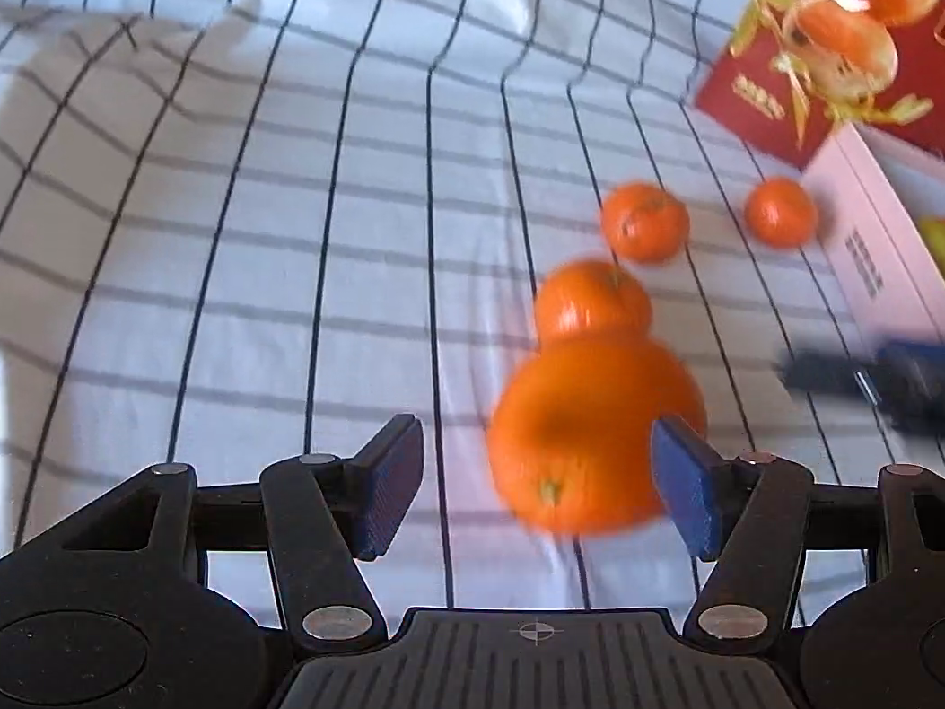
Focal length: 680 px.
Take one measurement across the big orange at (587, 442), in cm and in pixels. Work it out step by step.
True size ≈ 7.3 cm
Edge pixels: (540, 531), (647, 331)
Apparent size = √((647 - 540)² + (531 - 331)²) = 227 px
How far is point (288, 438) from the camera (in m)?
0.22
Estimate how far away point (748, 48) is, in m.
0.45
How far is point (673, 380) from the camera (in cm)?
21.1
